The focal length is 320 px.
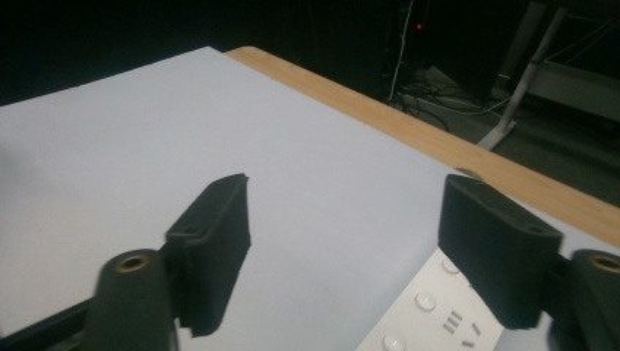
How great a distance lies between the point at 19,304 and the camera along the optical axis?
252 millimetres

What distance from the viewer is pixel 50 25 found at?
59.2cm

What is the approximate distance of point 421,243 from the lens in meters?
0.305

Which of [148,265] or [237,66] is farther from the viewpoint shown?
[237,66]

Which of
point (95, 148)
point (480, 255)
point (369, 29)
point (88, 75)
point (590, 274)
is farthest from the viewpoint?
point (369, 29)

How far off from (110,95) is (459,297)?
0.539 meters

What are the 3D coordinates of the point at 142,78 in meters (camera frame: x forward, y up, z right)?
(0.538, 0.165, -0.284)

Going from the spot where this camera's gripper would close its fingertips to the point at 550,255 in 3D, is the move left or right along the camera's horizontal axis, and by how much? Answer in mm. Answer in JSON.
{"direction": "right", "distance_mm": 41}

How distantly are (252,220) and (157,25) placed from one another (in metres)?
0.671

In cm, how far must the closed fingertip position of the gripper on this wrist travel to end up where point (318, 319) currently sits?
17.4

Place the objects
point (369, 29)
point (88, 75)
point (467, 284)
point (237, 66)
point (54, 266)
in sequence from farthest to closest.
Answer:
point (369, 29) > point (88, 75) > point (237, 66) > point (54, 266) > point (467, 284)

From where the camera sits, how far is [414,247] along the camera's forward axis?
301 millimetres

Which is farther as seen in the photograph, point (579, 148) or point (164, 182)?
point (579, 148)

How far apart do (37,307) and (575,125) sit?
2.084 metres

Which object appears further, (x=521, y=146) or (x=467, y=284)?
(x=521, y=146)

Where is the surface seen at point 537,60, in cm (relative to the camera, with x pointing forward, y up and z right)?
(131.6, 47.8, 95.1)

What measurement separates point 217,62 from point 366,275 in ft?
1.600

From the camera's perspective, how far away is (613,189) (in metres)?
1.245

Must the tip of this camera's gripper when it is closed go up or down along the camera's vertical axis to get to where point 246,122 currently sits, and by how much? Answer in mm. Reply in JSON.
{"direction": "up", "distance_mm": 81}

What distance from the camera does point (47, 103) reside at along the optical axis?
18.58 inches

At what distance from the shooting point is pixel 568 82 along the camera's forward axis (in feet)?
4.385

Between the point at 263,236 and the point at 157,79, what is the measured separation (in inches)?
15.14

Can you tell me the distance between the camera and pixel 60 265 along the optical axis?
0.279m

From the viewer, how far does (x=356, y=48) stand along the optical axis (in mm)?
1311

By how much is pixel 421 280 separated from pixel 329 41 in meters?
1.274

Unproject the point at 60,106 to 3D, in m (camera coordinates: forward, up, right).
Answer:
(0.467, 0.102, -0.368)

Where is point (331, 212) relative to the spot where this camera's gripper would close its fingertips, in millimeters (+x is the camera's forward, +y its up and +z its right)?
(218, -32, 14)
